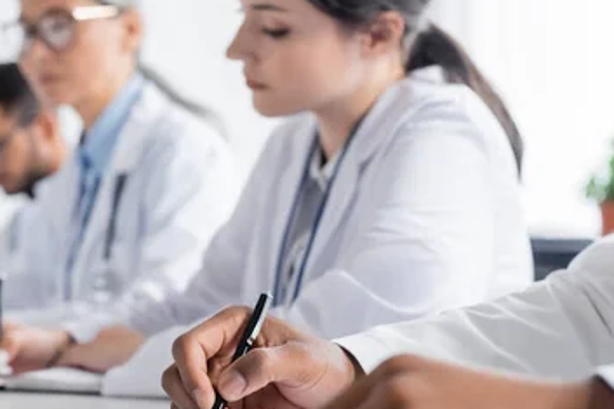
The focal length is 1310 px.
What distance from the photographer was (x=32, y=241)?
320 centimetres

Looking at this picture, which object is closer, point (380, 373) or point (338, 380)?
point (380, 373)

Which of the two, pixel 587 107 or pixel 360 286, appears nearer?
pixel 360 286

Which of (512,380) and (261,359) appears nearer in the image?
(512,380)

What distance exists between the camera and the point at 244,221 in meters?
2.21

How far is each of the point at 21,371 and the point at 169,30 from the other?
2.93 metres

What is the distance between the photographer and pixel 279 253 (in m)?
2.06

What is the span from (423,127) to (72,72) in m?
1.24

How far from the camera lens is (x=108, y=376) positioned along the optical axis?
1674 mm

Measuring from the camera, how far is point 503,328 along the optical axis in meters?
1.26

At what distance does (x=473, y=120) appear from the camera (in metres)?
1.92

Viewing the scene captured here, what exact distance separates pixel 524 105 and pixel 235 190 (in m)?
1.58

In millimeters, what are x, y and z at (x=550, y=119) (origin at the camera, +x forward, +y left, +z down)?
(4074, -748, -261)

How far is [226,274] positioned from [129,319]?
0.18 meters

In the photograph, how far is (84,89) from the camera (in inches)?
115

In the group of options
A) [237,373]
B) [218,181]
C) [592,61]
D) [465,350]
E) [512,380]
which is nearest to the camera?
[512,380]

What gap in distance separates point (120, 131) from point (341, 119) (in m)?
0.96

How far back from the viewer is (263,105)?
79.3 inches

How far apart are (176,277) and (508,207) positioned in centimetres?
83

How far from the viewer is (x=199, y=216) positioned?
2.70 metres

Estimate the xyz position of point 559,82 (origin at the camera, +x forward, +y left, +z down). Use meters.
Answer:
(4.07, -0.77, -0.37)

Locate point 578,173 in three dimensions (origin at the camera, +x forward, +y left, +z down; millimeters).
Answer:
(4033, -826, -95)

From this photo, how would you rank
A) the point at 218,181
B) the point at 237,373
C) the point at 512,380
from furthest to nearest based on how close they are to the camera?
the point at 218,181
the point at 237,373
the point at 512,380
